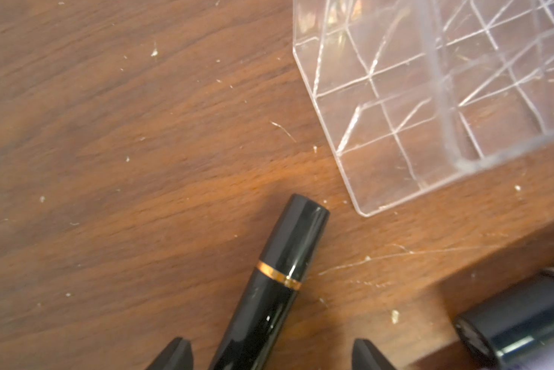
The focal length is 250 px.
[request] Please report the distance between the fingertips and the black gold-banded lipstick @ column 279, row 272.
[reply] approximately 1.0 in
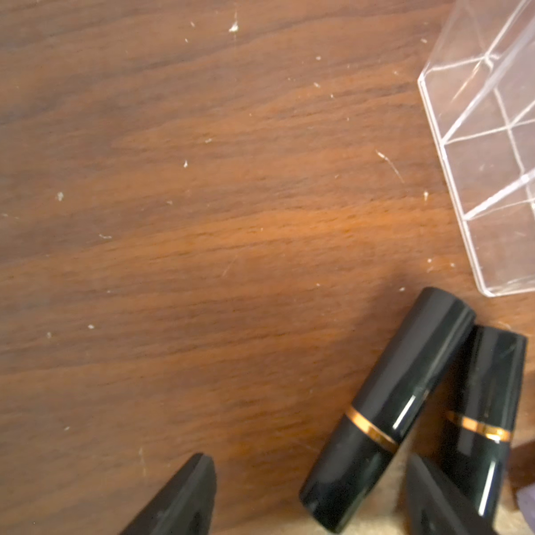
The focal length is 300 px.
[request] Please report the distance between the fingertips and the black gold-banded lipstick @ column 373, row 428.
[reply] approximately 0.9 in
